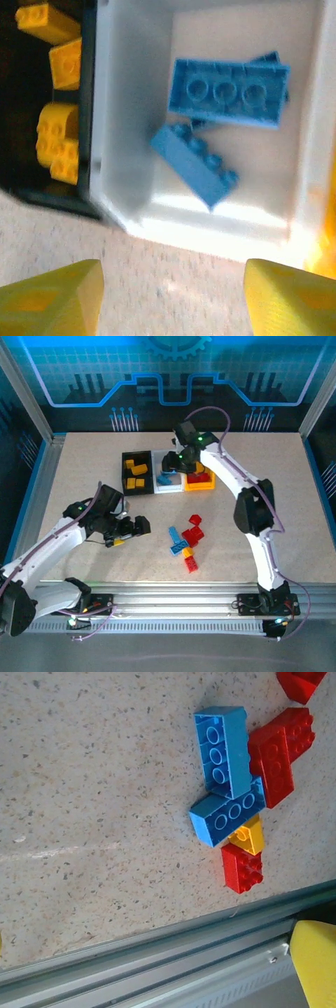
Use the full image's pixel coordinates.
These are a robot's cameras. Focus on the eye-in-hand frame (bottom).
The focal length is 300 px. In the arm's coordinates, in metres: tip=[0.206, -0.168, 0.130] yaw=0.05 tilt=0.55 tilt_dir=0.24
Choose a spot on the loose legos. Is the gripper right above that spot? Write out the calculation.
Loose legos: pixel (238, 789)
Going straight down, the gripper lands at: (50, 820)
Gap right in the image ≈ 0.133 m
Gap up in the image ≈ 0.010 m
Image right, in the arm's axes = (cos(yaw), sin(yaw)) = (cos(0.05), sin(0.05)) = (0.999, 0.050)
Image up, in the arm's axes = (-sin(yaw), cos(yaw)) = (-0.050, 0.999)
Move = gap right * image right + gap up * image up = 0.133 * (0.999, 0.050) + 0.010 * (-0.050, 0.999) = (0.132, 0.017) m
Target = tip + move = (0.206, -0.168) + (0.132, 0.017) = (0.338, -0.151) m
Distance to move = sqrt(0.132^2 + 0.017^2) = 0.133 m
Lined up (within 0.02 m)? 0.133 >= 0.02, so no
